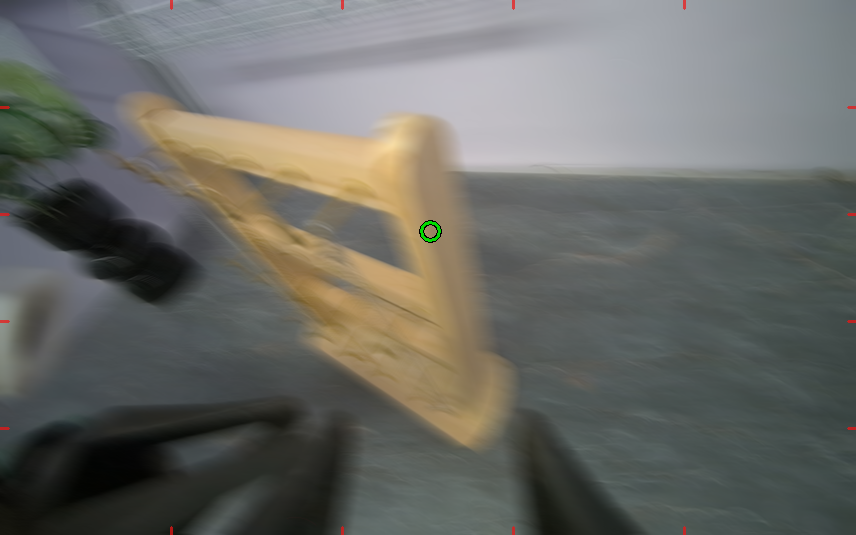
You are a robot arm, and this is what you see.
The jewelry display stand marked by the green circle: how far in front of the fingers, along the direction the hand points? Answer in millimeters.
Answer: 43 millimetres along the approach axis.
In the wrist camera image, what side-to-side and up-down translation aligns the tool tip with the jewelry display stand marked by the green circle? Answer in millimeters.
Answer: That's 1 millimetre to the left and 46 millimetres up.
